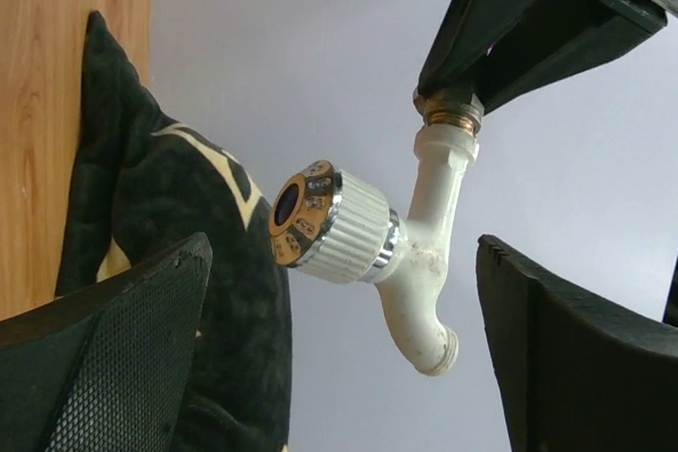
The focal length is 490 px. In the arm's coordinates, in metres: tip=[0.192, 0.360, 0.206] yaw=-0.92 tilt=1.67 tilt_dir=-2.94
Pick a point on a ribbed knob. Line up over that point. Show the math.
Ribbed knob: pixel (333, 226)
Where the gripper would land: (343, 244)
Gap right in the picture ≈ 0.002 m
Gap up in the picture ≈ -0.005 m, after correcting for the viewing angle (in raw pixels, the point is above the landing spot)
Picture right, in the arm's axes = (cos(yaw), sin(yaw)) = (cos(-0.92), sin(-0.92)) = (0.606, -0.796)
Picture up, in the arm's axes = (-sin(yaw), cos(yaw)) = (0.796, 0.606)
Move = gap right * picture right + gap up * picture up = 0.002 * (0.606, -0.796) + (-0.005) * (0.796, 0.606) = (-0.003, -0.005) m
Target = tip + move = (0.192, 0.360) + (-0.003, -0.005) = (0.189, 0.355) m
Distance to move = sqrt((-0.003)^2 + (-0.005)^2) = 0.006 m
Lined up before moving (within 0.02 m)? 0.006 < 0.02, so yes
